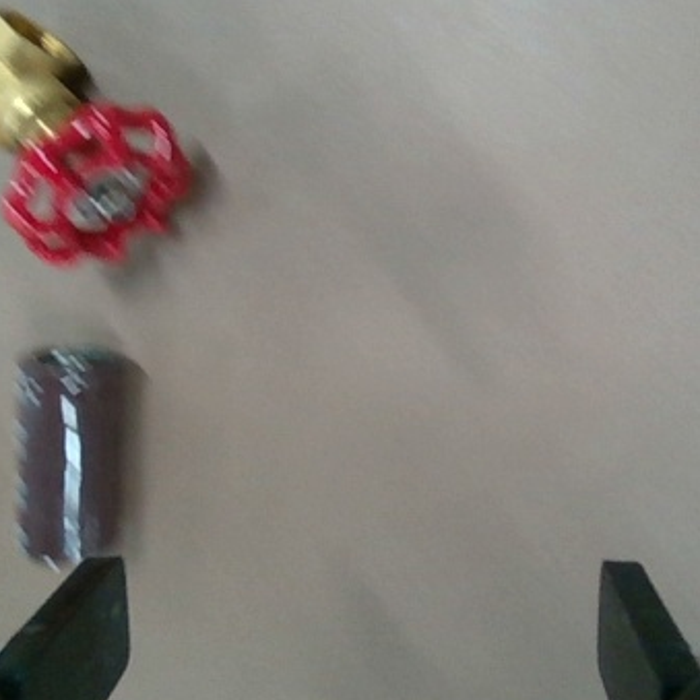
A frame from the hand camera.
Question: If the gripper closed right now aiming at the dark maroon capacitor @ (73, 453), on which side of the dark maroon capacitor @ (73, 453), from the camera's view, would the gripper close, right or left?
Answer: Right.

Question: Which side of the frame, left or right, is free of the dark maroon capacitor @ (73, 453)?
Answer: Right.

